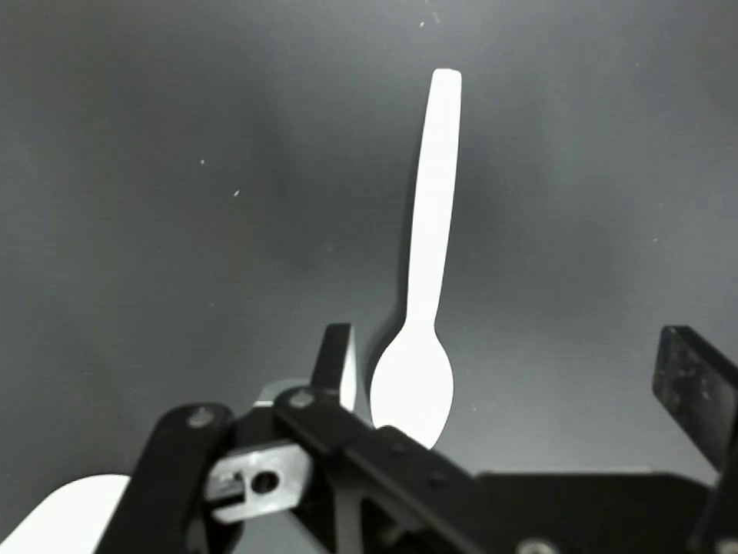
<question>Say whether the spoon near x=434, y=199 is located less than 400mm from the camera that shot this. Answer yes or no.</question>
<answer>yes</answer>
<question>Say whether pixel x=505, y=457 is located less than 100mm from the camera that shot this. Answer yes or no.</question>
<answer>no</answer>
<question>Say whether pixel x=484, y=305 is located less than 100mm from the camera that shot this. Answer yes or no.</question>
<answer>no</answer>
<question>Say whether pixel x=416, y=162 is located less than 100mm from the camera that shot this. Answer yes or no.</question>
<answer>no</answer>
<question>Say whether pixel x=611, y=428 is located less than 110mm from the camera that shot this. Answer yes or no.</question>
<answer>no</answer>
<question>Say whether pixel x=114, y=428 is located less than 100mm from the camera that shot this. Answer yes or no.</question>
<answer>no</answer>
